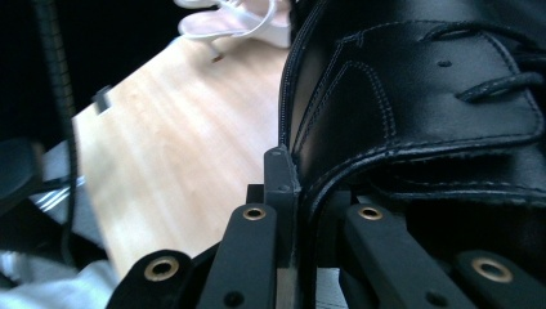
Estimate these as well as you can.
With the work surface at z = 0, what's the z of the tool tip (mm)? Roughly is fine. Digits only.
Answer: 195
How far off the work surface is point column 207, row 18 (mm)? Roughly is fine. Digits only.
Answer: 62
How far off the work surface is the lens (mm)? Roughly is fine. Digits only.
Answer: 299
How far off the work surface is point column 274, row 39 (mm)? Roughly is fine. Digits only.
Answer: 22
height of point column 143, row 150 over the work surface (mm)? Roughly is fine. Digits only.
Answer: 0
